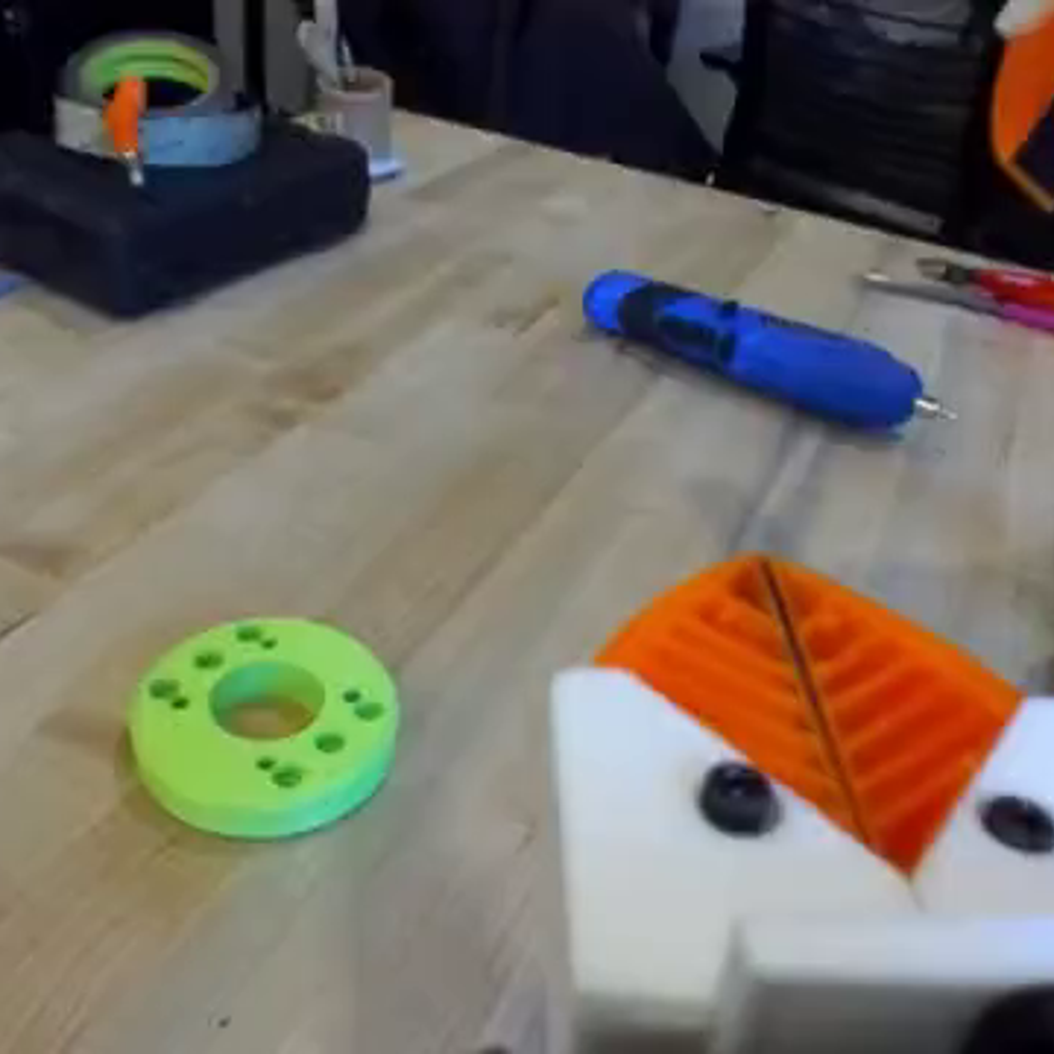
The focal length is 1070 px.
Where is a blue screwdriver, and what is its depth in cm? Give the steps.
Position in the image: (753, 346)
Edges: (583, 302), (923, 403)
Size in the image = √((923 − 583)² + (403 − 302)²) = 355 px
Real size ≈ 20.7 cm
Depth = focal length × real size / size in the image = 1070 × 20.7 / 355 = 62.4 cm
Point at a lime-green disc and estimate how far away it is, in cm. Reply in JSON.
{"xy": [264, 727], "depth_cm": 36.8}
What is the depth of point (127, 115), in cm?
60.8
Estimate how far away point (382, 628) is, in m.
0.43
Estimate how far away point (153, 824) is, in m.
0.34
